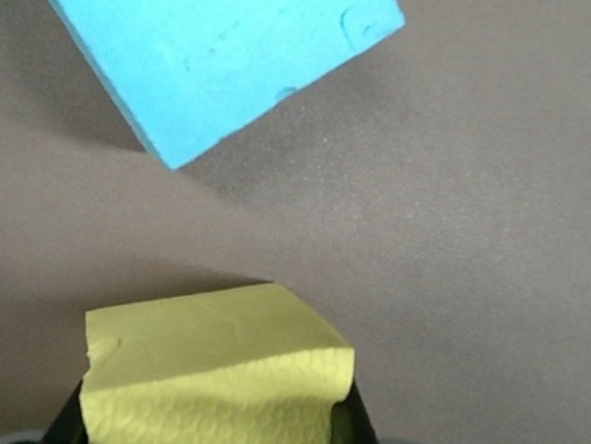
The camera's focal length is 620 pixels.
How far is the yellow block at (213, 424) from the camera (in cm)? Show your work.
True size ~ 5.2 cm
Opposite edges: (87, 424), (329, 424)
Apparent size = 329 - 87 = 242 px
Distance from the camera = focal length * true size / apparent size = 620 * 5.2 / 242 = 13.3 cm
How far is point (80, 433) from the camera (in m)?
0.128
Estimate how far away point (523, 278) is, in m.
0.217
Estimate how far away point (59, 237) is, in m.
0.177
